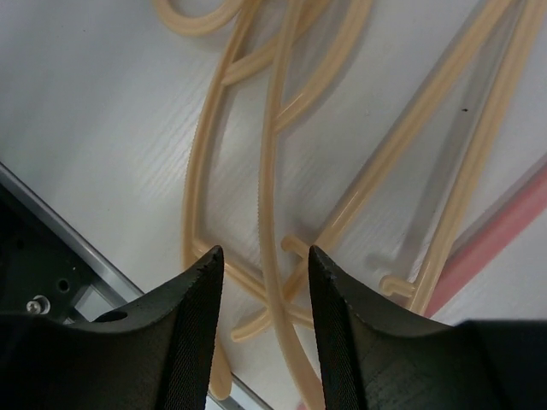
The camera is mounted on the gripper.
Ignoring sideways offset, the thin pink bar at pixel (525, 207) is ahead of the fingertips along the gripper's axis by 1in.
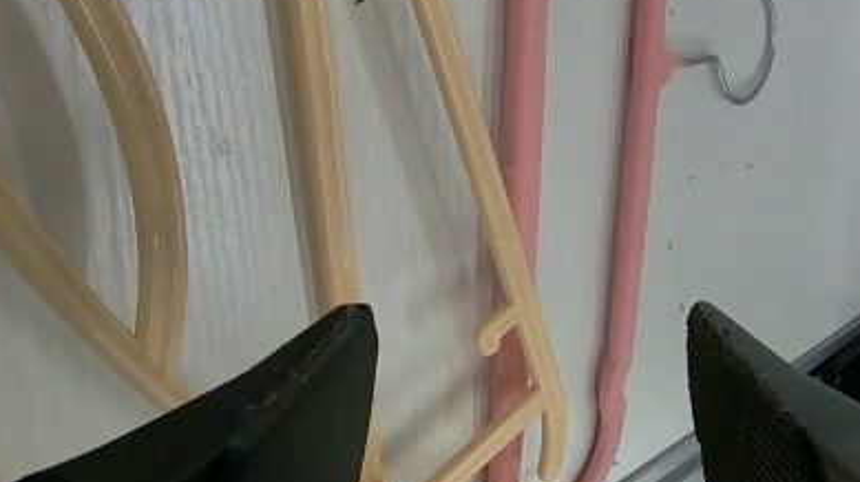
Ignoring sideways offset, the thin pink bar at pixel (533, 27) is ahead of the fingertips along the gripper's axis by 5in.
